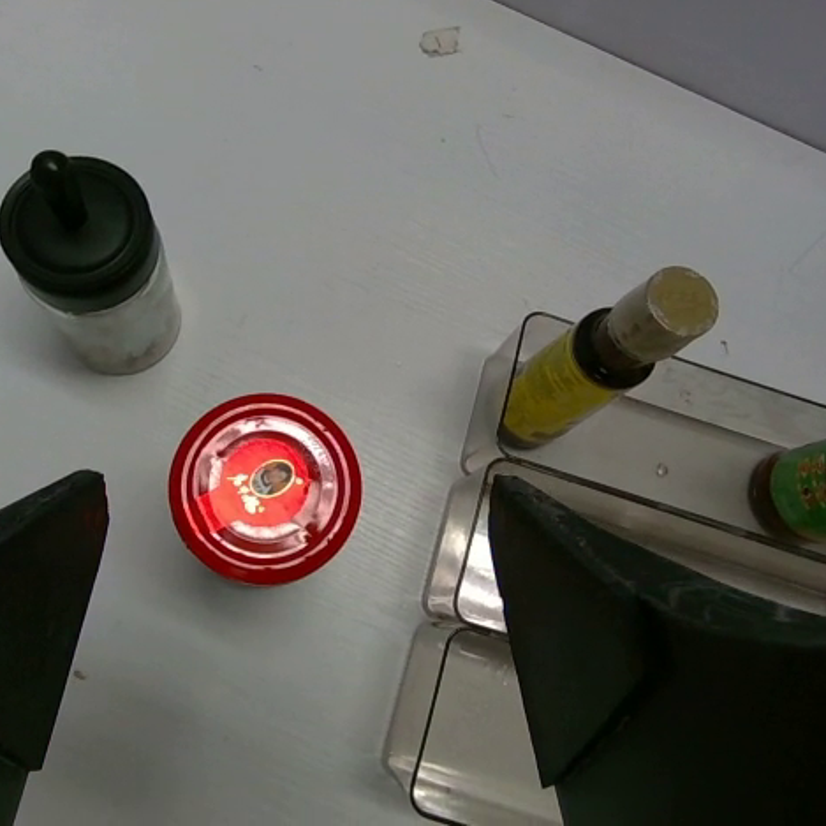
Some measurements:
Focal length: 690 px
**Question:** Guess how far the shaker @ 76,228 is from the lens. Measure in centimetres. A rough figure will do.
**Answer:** 28

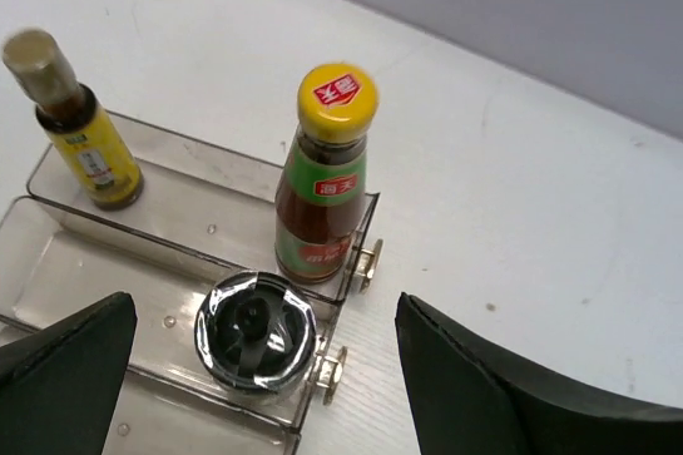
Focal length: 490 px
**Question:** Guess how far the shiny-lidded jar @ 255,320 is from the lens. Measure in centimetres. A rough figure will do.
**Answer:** 21

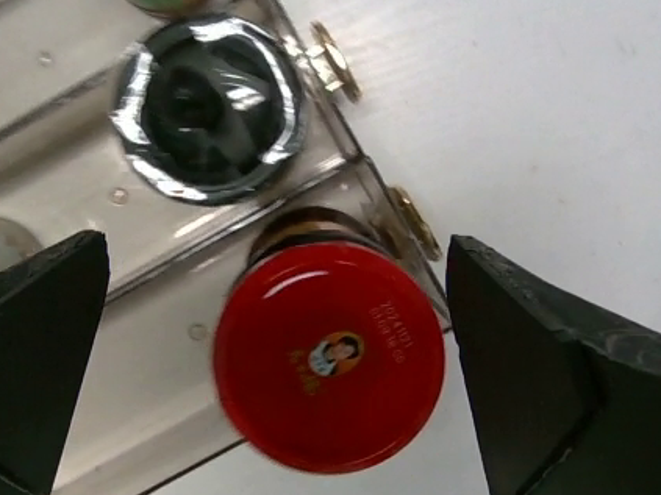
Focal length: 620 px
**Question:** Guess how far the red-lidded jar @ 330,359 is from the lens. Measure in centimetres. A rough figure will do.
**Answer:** 17

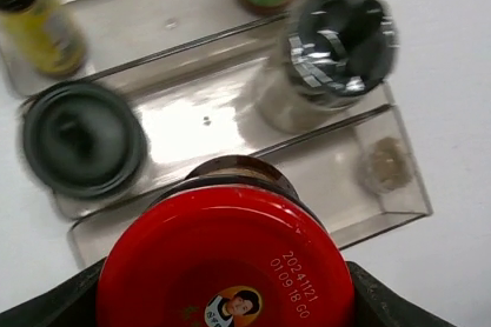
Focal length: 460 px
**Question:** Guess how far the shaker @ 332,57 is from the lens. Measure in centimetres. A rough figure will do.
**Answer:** 25

